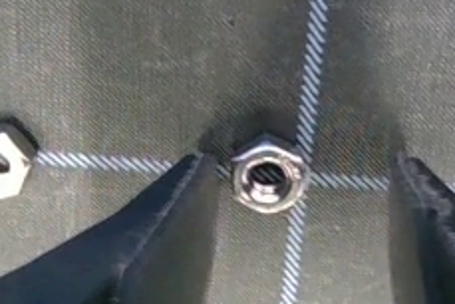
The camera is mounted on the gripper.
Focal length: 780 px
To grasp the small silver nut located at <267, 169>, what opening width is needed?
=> 1.4 centimeters
